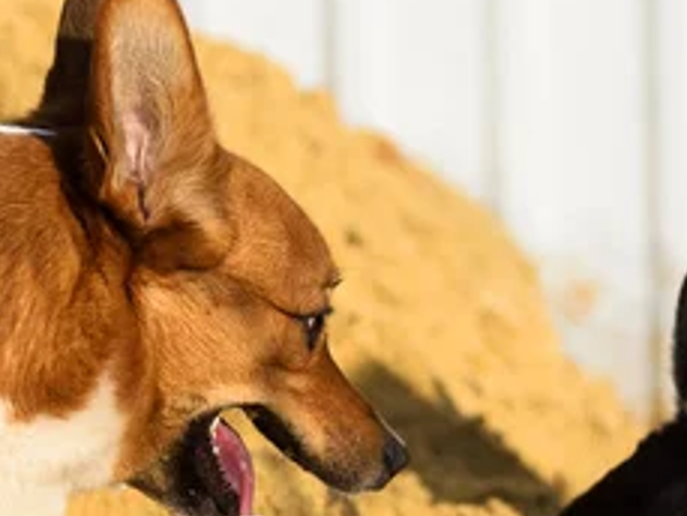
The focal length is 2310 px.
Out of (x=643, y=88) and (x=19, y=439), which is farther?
(x=643, y=88)

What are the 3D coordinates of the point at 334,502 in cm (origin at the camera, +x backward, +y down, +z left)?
(-512, 54, 2)

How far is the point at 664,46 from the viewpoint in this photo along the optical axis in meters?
6.76

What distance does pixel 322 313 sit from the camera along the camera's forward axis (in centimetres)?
372

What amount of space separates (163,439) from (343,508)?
1586 millimetres

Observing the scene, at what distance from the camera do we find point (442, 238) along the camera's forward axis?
6436 millimetres

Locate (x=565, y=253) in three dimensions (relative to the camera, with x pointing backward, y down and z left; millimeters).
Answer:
(-6782, -13, -648)

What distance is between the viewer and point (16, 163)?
3.47m

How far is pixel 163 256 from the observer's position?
3.44m

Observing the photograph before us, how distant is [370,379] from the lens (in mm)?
5749

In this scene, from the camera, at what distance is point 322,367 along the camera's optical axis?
3.77 m

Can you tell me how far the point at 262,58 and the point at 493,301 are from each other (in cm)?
94

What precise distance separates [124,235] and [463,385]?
107 inches

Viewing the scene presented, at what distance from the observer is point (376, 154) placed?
6561mm

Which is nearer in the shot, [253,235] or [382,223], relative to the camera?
[253,235]

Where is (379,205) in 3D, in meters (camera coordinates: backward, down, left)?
(-6.32, -0.14, -0.10)

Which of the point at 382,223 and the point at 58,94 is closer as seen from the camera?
the point at 58,94

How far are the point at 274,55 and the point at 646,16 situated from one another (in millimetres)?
1101

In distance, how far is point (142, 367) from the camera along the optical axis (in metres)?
3.47

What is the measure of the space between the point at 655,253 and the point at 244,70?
134 centimetres

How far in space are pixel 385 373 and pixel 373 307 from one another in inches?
8.8
